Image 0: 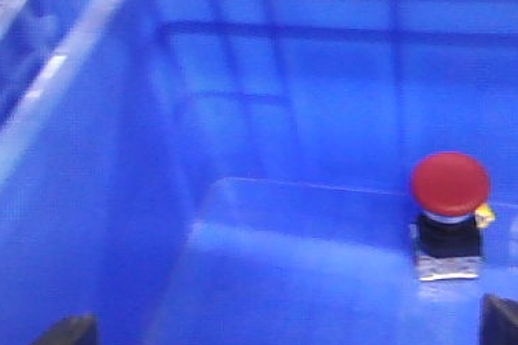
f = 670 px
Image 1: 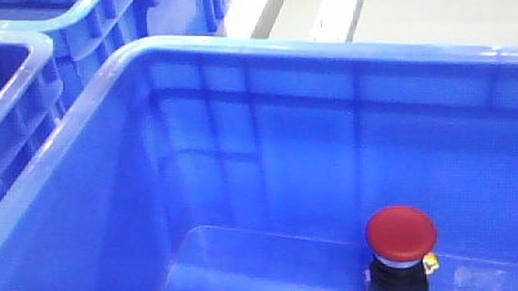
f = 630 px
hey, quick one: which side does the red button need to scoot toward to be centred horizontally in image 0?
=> left
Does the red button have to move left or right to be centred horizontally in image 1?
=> left
